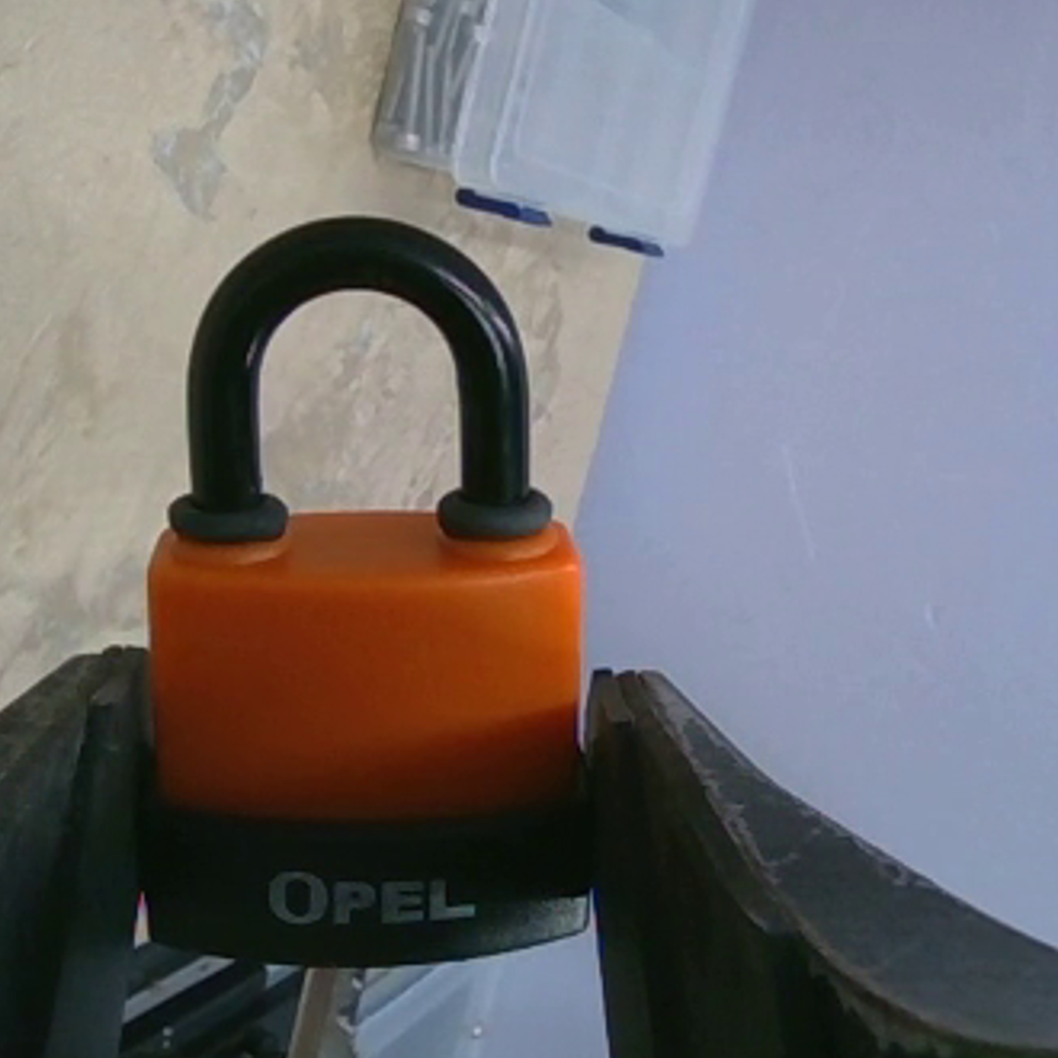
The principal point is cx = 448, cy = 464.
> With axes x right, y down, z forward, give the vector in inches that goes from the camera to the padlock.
(-0.3, 1.3, 5.1)
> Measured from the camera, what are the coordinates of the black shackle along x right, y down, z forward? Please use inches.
(-0.4, -0.7, 4.8)
